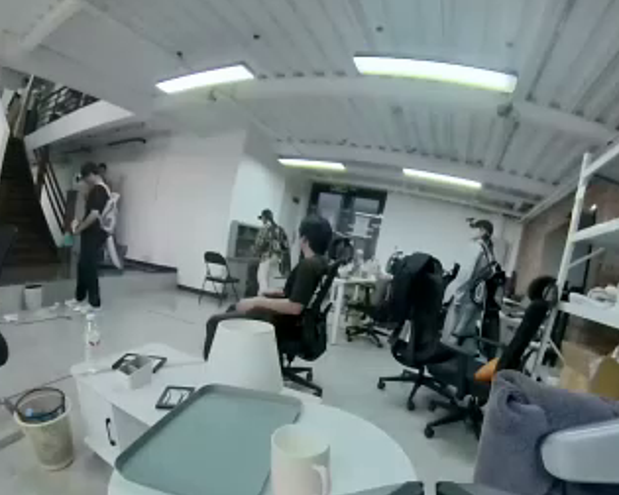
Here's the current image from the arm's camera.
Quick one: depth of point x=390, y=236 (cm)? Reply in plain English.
The z-distance from the camera to point x=390, y=236 is 481.8 centimetres.
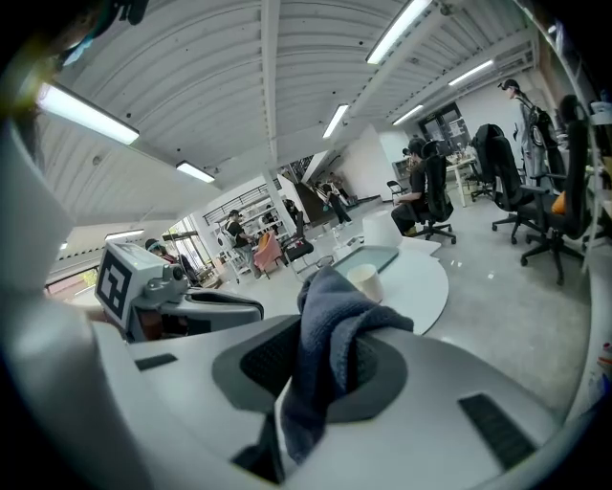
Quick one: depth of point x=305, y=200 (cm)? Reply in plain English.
The z-distance from the camera to point x=305, y=200 is 559.1 centimetres.
